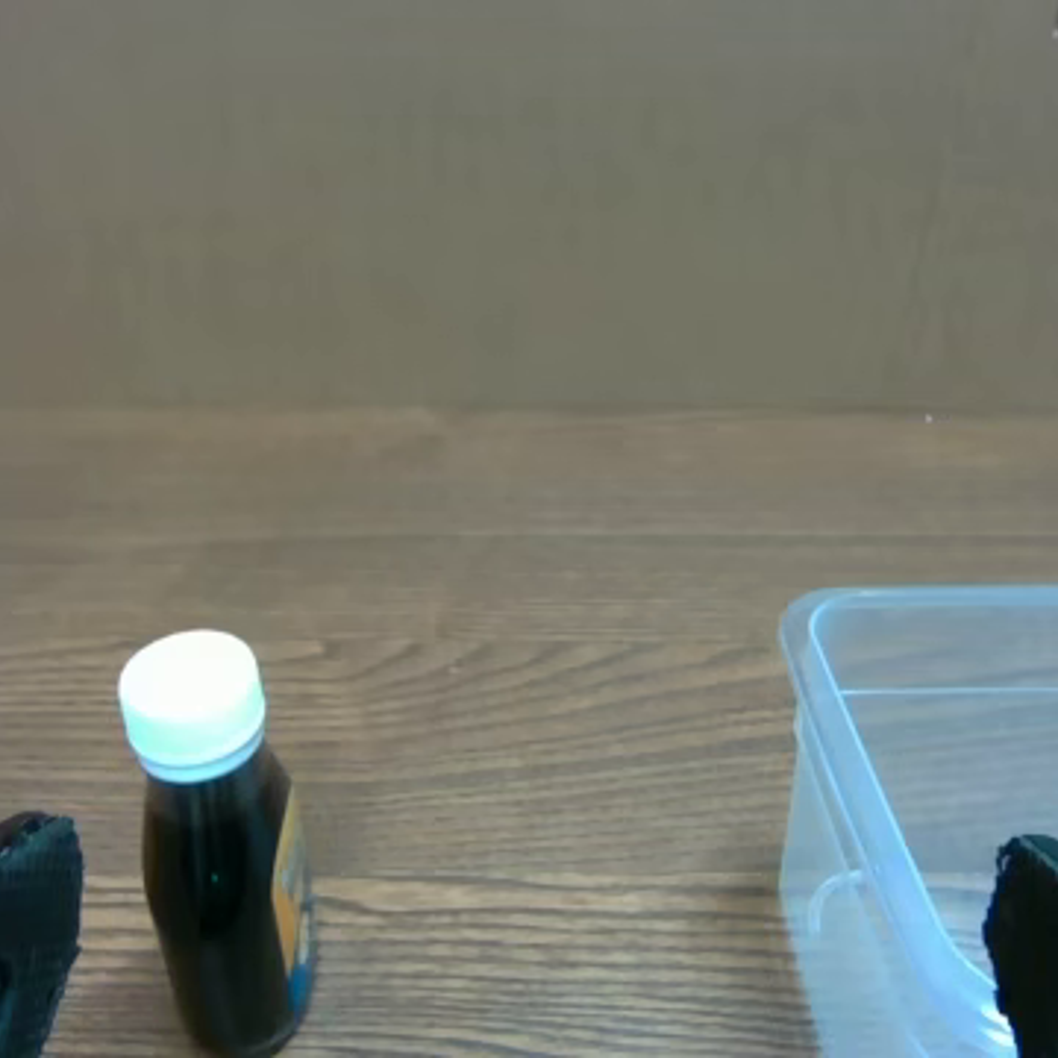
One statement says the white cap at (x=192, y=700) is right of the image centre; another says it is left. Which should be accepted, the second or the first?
The second.
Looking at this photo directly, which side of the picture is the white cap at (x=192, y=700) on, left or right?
Left.
